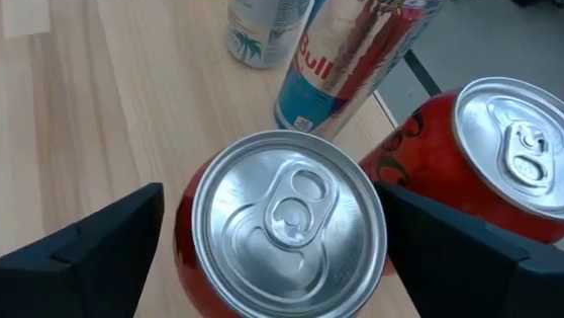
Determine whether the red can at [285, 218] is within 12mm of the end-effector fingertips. No
